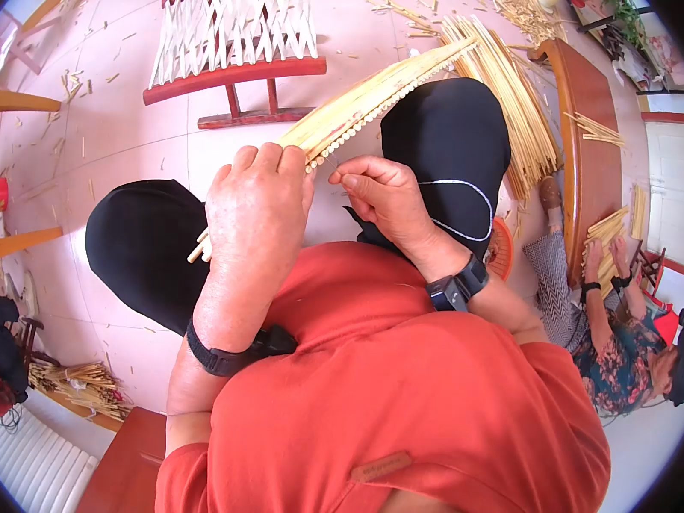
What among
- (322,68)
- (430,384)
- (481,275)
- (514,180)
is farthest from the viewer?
(514,180)

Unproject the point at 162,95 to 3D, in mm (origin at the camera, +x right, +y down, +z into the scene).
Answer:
(-288, -260, 290)

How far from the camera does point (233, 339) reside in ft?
0.648

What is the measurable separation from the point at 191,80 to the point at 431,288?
17.92 inches

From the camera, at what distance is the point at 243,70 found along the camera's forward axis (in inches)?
12.01

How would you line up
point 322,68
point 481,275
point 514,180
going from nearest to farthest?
point 481,275 → point 322,68 → point 514,180

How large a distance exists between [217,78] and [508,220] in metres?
0.885

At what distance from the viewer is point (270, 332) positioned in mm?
249

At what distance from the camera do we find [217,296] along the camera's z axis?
7.36 inches

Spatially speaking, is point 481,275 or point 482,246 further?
point 482,246

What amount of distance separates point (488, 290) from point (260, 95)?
66.8 centimetres

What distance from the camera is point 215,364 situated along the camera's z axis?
20.1cm

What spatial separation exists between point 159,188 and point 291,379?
298mm

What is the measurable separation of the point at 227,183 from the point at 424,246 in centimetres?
20.2

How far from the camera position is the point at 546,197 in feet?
2.282

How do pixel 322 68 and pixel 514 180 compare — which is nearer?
pixel 322 68

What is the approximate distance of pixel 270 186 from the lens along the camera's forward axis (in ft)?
0.562

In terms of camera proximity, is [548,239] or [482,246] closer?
[482,246]

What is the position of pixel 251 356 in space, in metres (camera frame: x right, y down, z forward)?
(-0.085, 0.096, 0.227)

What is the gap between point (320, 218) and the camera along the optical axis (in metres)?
0.680

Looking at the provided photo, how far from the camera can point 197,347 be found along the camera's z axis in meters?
0.201

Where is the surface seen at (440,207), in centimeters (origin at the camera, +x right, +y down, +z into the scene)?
(11.7, -5.6, 29.2)

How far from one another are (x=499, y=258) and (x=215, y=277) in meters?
0.805
